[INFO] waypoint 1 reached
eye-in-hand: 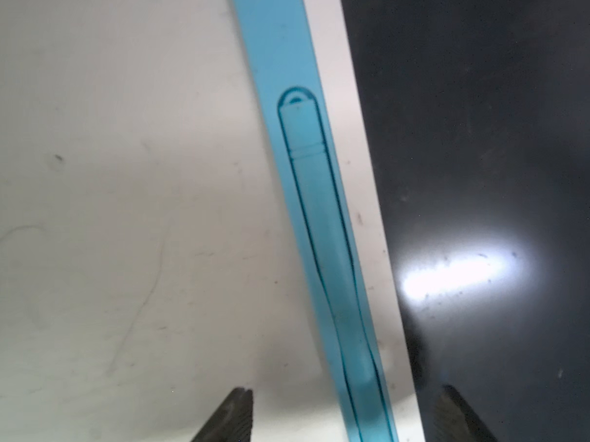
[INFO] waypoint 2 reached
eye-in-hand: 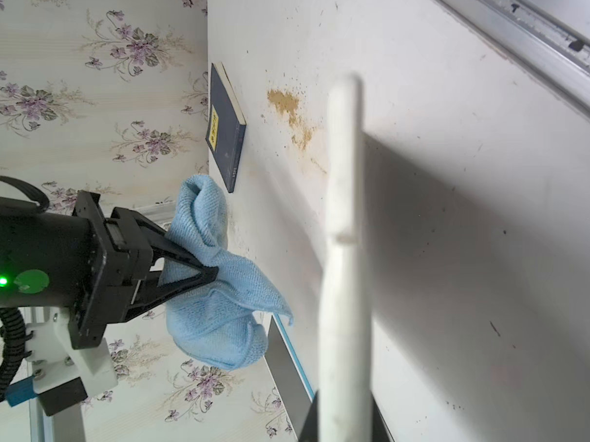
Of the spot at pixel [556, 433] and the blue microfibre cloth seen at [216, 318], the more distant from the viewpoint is the blue microfibre cloth seen at [216, 318].
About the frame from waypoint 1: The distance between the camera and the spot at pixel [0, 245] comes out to 10 cm.
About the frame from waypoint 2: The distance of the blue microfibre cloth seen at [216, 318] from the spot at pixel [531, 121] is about 26 cm.
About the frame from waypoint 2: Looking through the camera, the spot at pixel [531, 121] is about 15 cm away.
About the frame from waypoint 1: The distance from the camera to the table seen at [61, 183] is 9 cm.
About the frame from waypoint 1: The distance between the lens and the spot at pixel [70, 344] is 10 cm.
